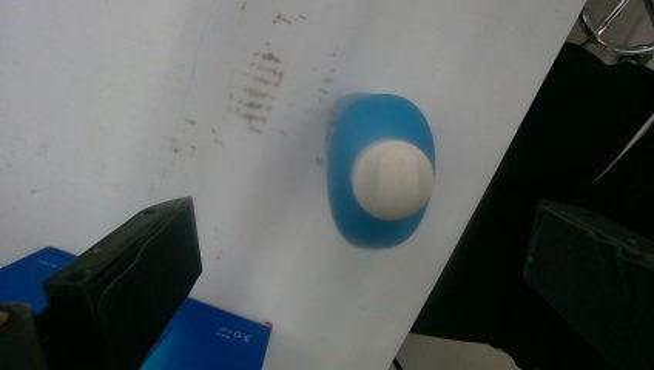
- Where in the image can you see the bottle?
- (344, 191)
